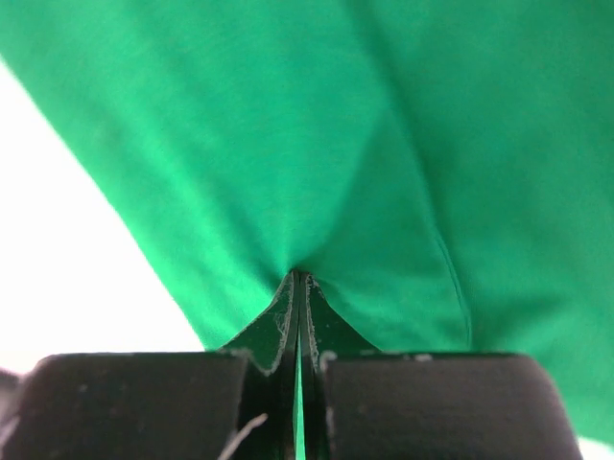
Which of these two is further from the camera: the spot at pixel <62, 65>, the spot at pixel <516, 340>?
The spot at pixel <516, 340>.
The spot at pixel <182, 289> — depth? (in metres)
0.172 m.
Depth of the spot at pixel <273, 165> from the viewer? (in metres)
0.131 m.
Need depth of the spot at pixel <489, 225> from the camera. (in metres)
0.128 m.
